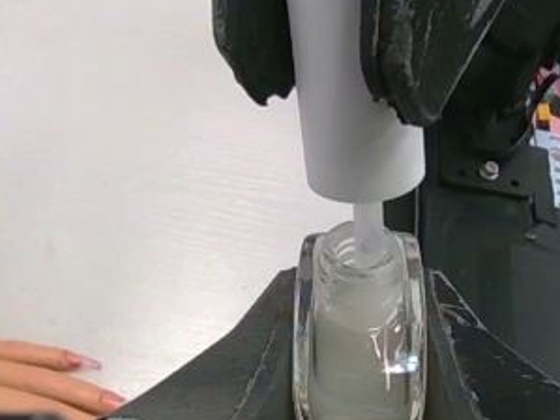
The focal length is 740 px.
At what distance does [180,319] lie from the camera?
43.4 centimetres

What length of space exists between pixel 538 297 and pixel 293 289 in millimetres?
373

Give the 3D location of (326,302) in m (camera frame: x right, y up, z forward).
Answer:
(0.007, -0.014, 0.115)

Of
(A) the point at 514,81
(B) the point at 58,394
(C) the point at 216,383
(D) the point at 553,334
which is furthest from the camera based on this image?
(A) the point at 514,81

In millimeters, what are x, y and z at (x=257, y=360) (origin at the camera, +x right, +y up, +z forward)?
(-3, -20, 100)

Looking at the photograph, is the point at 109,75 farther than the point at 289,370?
Yes

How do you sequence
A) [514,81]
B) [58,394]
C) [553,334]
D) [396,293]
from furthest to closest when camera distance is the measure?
[514,81], [553,334], [58,394], [396,293]

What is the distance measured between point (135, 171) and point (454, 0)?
16.58 inches

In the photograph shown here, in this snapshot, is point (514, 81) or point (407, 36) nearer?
point (407, 36)

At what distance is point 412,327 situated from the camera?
0.113m

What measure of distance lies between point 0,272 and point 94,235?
55 mm

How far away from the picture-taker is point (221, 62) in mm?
544

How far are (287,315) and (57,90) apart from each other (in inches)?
16.80

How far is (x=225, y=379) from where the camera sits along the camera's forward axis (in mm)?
93

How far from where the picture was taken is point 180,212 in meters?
0.472

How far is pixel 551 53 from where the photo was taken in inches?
17.96

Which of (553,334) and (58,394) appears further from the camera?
(553,334)

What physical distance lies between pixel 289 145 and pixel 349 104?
1.406 ft

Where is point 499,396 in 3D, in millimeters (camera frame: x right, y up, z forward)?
(26, -22, 85)

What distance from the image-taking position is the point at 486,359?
0.097 meters

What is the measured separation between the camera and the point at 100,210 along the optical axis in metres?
0.465

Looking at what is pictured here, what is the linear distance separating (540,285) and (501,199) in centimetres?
6.8

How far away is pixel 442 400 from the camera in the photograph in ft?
0.305
